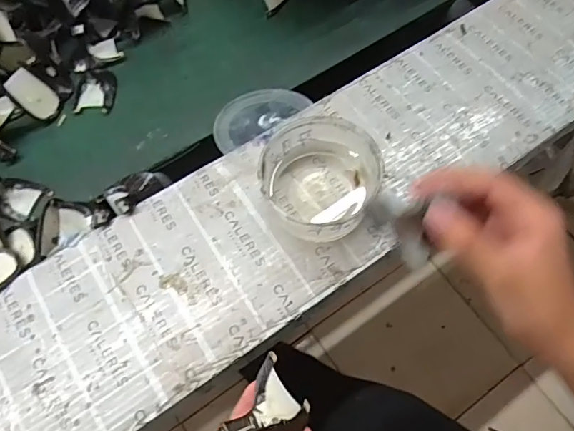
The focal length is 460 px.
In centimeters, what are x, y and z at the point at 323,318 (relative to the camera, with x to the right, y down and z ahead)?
(10.2, 28.8, 128.5)

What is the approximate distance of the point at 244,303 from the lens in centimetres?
45.0

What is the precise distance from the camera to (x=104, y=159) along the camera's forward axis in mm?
554

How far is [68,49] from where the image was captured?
0.62 metres

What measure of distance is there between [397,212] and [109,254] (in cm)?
30.9

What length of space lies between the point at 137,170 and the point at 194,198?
9.0cm

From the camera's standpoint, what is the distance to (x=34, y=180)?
0.55m

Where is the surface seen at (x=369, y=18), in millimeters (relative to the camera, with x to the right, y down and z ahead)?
(115, -272, 636)

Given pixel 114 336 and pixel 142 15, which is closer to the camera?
pixel 114 336

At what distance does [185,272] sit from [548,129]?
436 mm

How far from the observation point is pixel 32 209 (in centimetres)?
52.7

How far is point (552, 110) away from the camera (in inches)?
20.81

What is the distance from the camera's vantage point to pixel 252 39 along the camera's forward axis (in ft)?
2.08

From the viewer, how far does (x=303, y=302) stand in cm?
45.2

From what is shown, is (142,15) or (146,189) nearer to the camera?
(146,189)

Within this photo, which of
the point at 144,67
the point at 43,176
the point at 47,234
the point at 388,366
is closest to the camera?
the point at 47,234

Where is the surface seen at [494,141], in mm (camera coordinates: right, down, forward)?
(235, -84, 513)

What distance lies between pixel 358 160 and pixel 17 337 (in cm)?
37.1

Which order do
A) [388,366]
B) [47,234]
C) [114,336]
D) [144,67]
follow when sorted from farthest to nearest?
1. [388,366]
2. [144,67]
3. [47,234]
4. [114,336]

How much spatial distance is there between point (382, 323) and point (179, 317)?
0.89 meters

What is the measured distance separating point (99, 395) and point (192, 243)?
160mm

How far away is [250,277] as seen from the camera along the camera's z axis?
1.514ft
